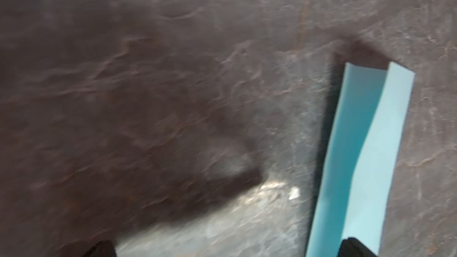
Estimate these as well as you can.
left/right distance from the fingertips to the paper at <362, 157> Right 8.1 cm.
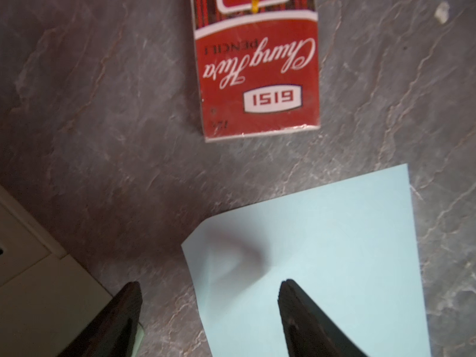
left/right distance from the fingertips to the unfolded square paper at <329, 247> Right 6.2 cm.
